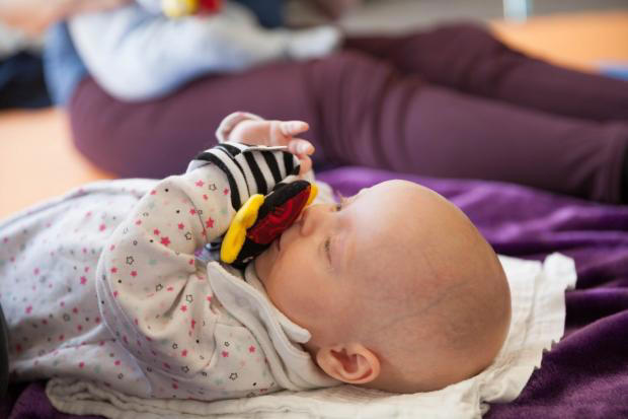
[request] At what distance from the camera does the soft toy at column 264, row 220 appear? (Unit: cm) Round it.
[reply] 60cm
